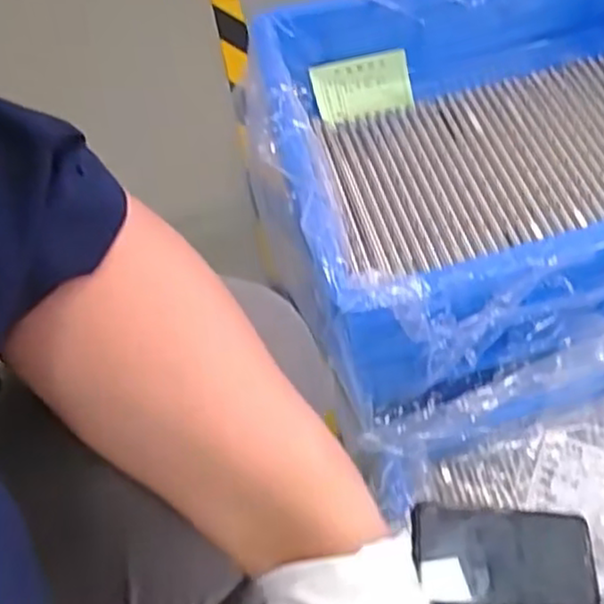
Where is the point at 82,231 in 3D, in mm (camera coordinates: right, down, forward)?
(-85, -30, 288)

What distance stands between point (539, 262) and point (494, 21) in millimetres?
292

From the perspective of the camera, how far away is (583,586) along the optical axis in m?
0.606

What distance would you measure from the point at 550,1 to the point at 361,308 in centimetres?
38.8

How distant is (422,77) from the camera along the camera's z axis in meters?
0.676

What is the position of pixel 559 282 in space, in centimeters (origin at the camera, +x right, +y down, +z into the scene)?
(19.6, -1.5, 51.2)

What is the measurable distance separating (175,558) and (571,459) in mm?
431

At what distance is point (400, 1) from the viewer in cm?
60.4

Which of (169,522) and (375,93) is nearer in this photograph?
(169,522)

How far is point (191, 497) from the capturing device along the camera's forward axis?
308 mm

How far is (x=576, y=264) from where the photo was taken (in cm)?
49.0

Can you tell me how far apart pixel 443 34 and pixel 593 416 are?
0.391 meters

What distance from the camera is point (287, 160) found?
51.6 centimetres

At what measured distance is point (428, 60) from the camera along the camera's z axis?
0.656 m

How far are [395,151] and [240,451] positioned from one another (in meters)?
0.396

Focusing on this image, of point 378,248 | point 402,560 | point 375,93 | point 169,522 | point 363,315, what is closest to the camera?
point 402,560

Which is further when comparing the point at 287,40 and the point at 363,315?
the point at 287,40

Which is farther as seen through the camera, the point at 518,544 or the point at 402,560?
the point at 518,544

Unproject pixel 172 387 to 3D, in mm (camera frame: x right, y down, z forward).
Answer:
(-50, 32, 299)

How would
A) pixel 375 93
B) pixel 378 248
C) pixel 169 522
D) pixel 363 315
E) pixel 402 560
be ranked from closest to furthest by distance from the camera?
pixel 402 560 < pixel 169 522 < pixel 363 315 < pixel 378 248 < pixel 375 93

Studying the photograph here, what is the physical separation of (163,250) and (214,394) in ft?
0.216

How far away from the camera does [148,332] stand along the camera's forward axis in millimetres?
300

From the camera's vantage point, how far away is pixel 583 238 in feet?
1.553
